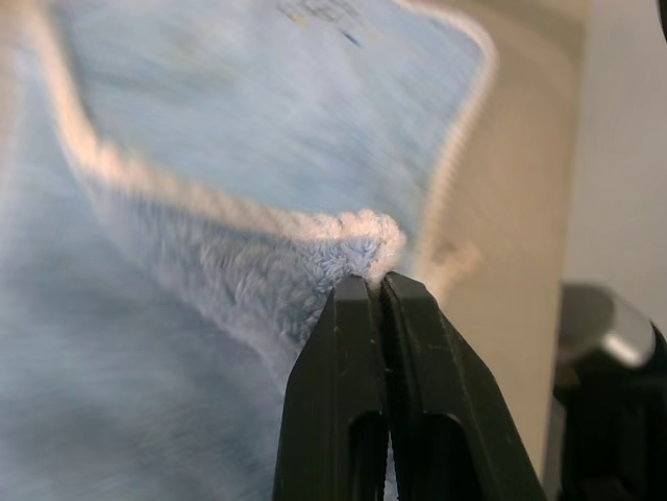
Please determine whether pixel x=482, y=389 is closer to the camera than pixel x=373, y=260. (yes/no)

Yes.

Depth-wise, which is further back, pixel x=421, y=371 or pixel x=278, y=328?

Pixel x=278, y=328.

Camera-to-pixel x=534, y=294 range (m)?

0.201 m.

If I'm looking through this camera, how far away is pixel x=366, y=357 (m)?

0.067 m.

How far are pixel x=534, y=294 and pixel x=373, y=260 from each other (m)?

0.137 m.

